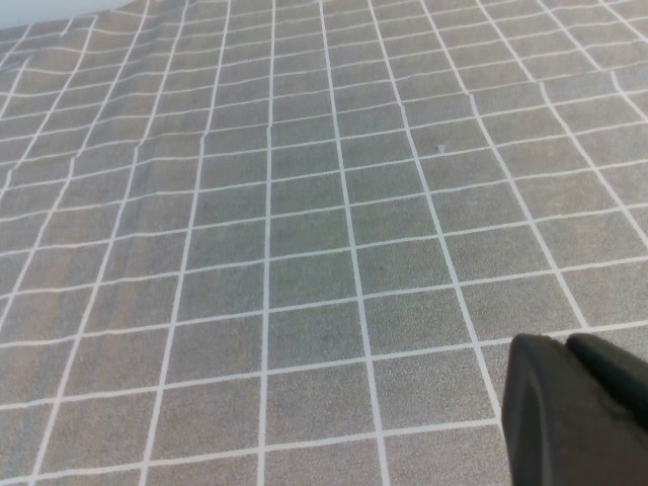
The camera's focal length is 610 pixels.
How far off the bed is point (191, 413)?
0.0 centimetres.
